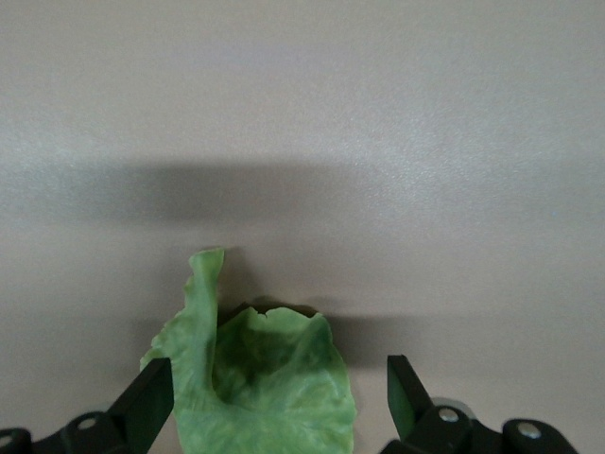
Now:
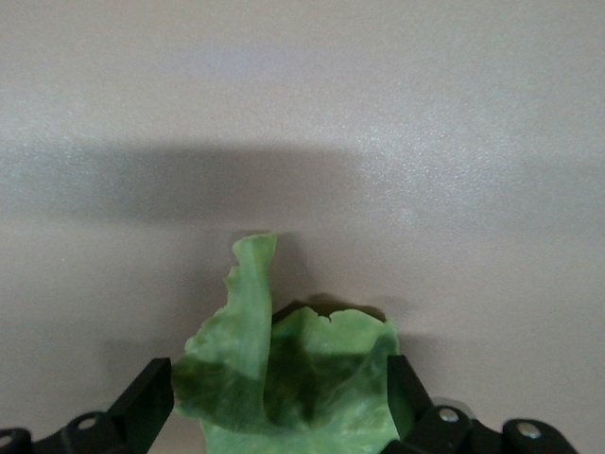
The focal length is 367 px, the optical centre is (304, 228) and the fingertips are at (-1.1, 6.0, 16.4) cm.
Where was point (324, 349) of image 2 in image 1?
[264, 341]
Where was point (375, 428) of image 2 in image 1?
[314, 407]
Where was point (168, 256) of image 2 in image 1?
[142, 262]
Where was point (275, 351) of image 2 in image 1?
[226, 344]
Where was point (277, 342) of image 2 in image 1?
[228, 337]
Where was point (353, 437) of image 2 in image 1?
[295, 414]
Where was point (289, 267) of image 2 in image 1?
[239, 274]
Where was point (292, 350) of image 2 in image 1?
[240, 343]
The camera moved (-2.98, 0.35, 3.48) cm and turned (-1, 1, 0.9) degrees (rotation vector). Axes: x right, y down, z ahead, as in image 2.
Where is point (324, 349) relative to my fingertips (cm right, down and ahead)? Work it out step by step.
Same point in image 1: (264, 341)
Lens distortion: small
Corrected for the turn = (264, 341) rotated by (1, -1, -0.9) degrees = (259, 335)
Disparity in x = 259 - 324 = -65 px
Pixels from centre = 259 - 304 = -45 px
Depth = (focal length * move right - pixels from centre * move ahead) / disparity = (367 * (-2.98) - (-45) * 3.48) / (-65) = (-1093.66 - (-156.6)) / (-65) = -937.06 / (-65) = 14.4 cm
Right of the camera = (x - centre x) * depth / focal length = (324 - 304) * 14.4 / 367 = 0.8 cm
Down from the camera = (y - centre y) * depth / focal length = (349 - 228) * 14.4 / 367 = 4.7 cm
Offset = (right, down, depth) - fingertips = (0.8, 4.7, 14.4) - (-1.1, 6.0, 16.4) = (1.9, -1.3, -2.0) cm
Between the fingers? maybe
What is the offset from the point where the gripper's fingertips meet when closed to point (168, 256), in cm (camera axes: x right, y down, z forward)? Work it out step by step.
Same point in image 1: (142, 262)
Lens distortion: small
Corrected for the turn = (142, 262) rotated by (1, -1, -0.9) degrees = (135, 258)
Disparity in x = 135 - 168 = -33 px
Pixels from centre = 135 - 304 = -169 px
Depth = (focal length * move right - pixels from centre * move ahead) / disparity = (367 * (-2.98) - (-169) * 3.48) / (-33) = (-1093.66 - (-588.12)) / (-33) = -505.54 / (-33) = 15.3 cm
Right of the camera = (x - centre x) * depth / focal length = (168 - 304) * 15.3 / 367 = -5.7 cm
Down from the camera = (y - centre y) * depth / focal length = (256 - 228) * 15.3 / 367 = 1.2 cm
Offset = (right, down, depth) - fingertips = (-5.7, 1.2, 15.3) - (-1.1, 6.0, 16.4) = (-4.6, -4.8, -1.1) cm
Between the fingers? no
